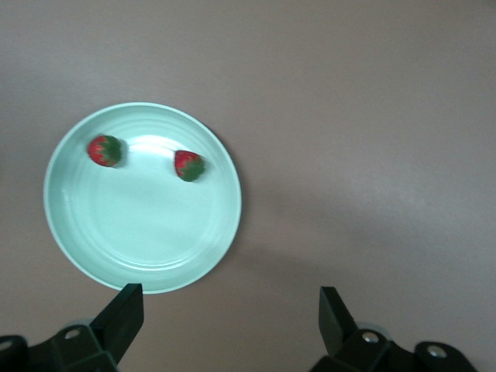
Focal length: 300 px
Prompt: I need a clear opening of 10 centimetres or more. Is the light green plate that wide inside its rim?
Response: yes

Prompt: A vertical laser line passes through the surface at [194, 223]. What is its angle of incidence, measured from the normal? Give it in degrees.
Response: 4 degrees

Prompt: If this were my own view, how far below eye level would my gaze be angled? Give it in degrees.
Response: 83 degrees

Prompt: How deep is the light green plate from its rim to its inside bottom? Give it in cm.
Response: 2 centimetres

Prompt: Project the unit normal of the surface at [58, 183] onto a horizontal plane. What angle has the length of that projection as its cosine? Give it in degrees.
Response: 41 degrees

